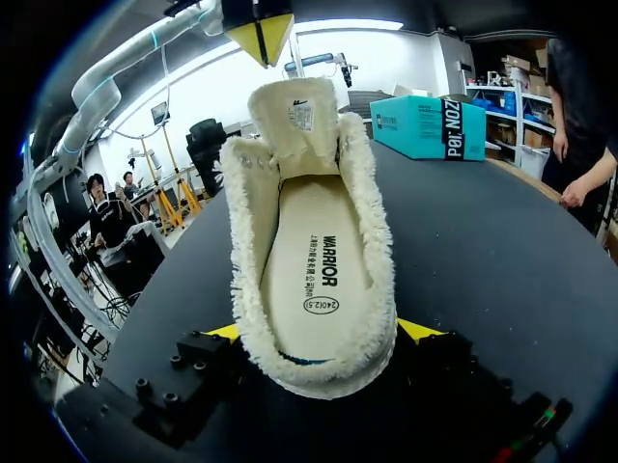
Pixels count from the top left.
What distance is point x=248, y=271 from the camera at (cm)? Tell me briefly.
In camera coordinates, point x=248, y=271 has a depth of 8.4 cm.

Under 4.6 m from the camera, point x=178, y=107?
Yes.

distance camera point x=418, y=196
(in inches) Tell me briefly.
Point x=418, y=196 is at a depth of 9.4 in.

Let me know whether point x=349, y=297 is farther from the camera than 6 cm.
Yes.

